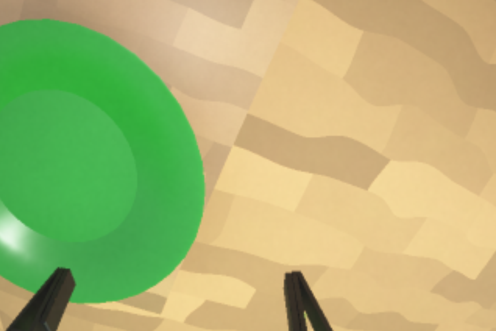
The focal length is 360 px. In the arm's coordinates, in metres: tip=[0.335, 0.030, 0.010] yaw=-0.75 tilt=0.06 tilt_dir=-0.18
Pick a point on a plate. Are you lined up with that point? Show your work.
Plate: pixel (64, 160)
Spot straight below the gripper: (185, 190)
Gap right in the image ≈ -0.064 m
Gap up in the image ≈ 0.013 m
Image right, in the arm's axes = (cos(yaw), sin(yaw)) = (cos(-0.75), sin(-0.75)) = (0.732, -0.682)
Image up, in the arm's axes = (-sin(yaw), cos(yaw)) = (0.682, 0.732)
Move = gap right · image right + gap up · image up = -0.064 · (0.732, -0.682) + 0.013 · (0.682, 0.732) = (-0.038, 0.053) m
Target = tip + move = (0.335, 0.030) + (-0.038, 0.053) = (0.297, 0.083) m
Length of the move = √((-0.038)² + 0.053²) = 0.065 m
Lined up (within 0.02 m)? 0.065 ≥ 0.02, so no
